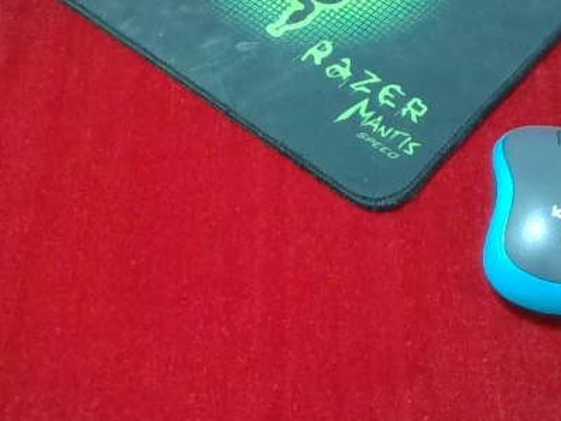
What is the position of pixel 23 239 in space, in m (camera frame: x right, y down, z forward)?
(-0.119, 0.013, 0.394)

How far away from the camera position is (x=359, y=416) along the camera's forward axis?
350 mm

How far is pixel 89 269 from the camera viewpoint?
1.265ft

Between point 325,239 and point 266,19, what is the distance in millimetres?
137

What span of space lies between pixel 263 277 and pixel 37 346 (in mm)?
103

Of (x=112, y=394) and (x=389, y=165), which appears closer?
(x=112, y=394)

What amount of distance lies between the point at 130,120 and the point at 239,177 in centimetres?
6.5

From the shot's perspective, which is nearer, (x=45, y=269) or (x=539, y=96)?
(x=45, y=269)

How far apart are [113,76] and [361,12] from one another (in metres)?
0.135

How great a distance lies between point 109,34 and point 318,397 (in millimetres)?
228

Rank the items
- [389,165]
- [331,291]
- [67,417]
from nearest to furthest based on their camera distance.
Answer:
[67,417] < [331,291] < [389,165]

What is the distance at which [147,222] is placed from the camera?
1.306ft

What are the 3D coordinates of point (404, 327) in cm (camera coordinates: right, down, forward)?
(5.3, 5.0, 36.9)

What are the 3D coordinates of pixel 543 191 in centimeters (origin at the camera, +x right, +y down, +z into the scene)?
(10.9, -0.8, 36.2)

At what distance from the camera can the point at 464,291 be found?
1.239 ft

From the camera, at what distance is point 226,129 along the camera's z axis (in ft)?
1.396

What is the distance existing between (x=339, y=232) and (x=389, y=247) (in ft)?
0.077

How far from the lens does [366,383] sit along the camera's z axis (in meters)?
0.357

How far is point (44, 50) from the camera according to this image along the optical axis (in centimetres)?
45.4

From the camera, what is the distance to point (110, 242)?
1.288 feet

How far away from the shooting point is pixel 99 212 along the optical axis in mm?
401

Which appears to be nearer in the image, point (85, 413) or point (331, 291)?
point (85, 413)

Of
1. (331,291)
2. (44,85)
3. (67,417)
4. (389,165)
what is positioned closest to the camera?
(67,417)
